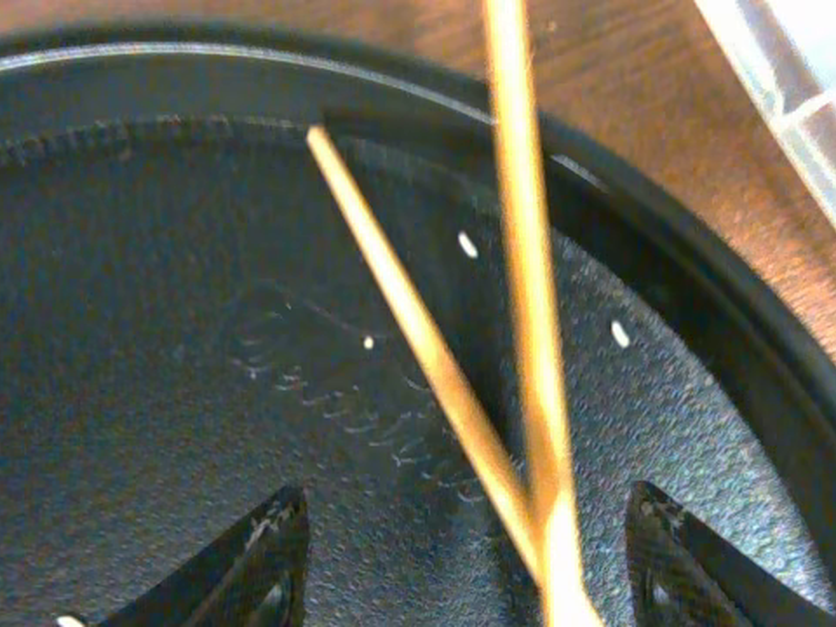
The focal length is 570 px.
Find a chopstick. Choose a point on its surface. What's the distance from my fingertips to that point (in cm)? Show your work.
Where the fingertips would meet: at (465, 514), depth ~ 9.5 cm
Chopstick: at (464, 411), depth ~ 13.3 cm
Ahead = object depth - fingertip depth = 13.3 - 9.5 = 3.8 cm
Right of the fingertips ~ -0.1 cm
Down from the fingertips ~ -1.1 cm
Total distance = sqrt(ahead**2 + right**2 + down**2) = sqrt(3.8**2 + (-0.1)**2 + (-1.1)**2) = 4.0 cm
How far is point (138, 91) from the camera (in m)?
0.144
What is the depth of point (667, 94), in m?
0.155
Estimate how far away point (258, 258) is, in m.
0.144
